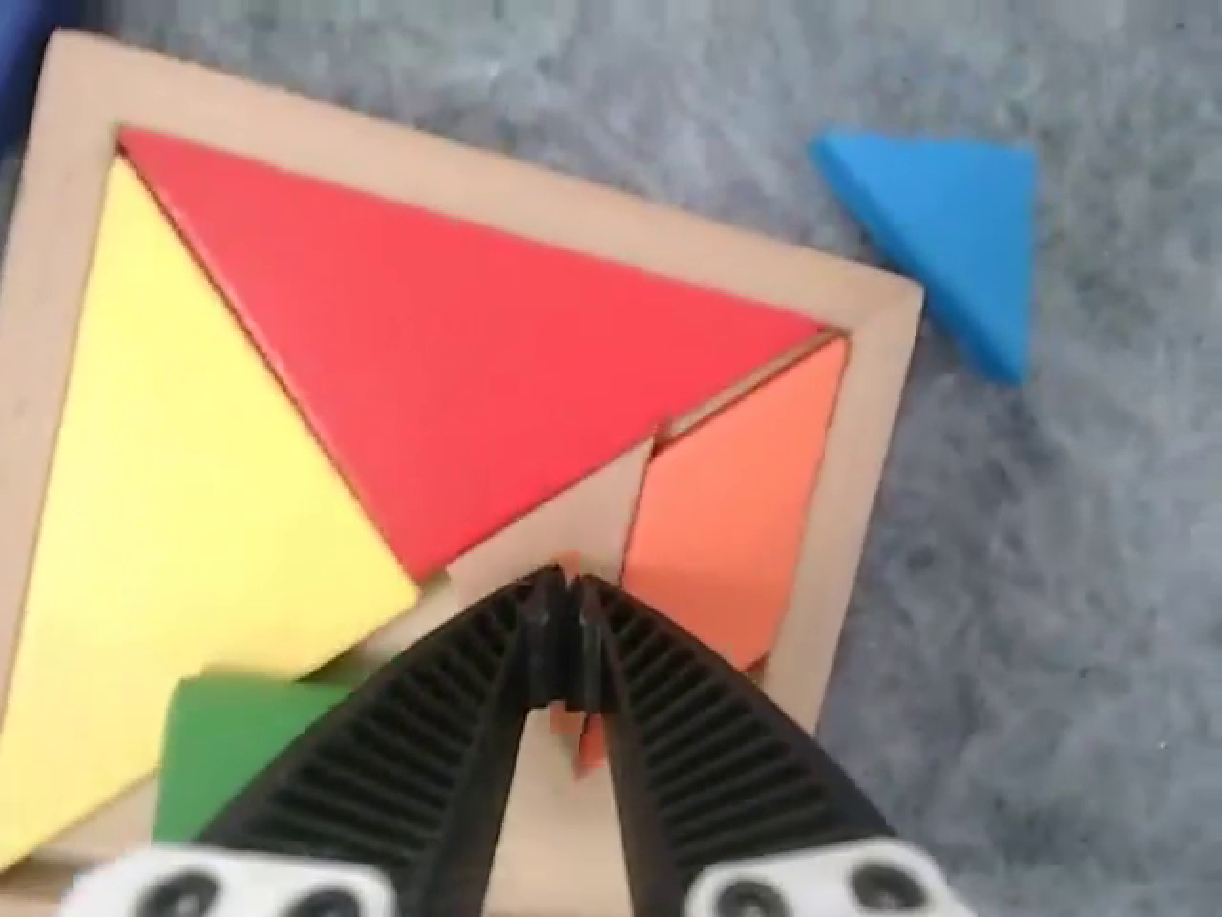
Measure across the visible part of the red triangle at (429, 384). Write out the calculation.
True span ≈ 4.5 cm
Endpoints: (386, 537), (474, 225)
Span in pixels = √((474 − 386)² + (537 − 225)²) = 324 px
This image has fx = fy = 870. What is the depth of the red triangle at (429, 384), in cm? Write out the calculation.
Distance from the camera = focal length × true span / span in pixels = 870 × 4.5 / 324 = 12.1 cm
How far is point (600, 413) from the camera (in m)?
0.12
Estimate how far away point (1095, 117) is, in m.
0.14
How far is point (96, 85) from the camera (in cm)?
10.9
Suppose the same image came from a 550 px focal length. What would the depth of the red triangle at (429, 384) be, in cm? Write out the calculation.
Distance from the camera = focal length × true span / span in pixels = 550 × 4.5 / 324 = 7.6 cm
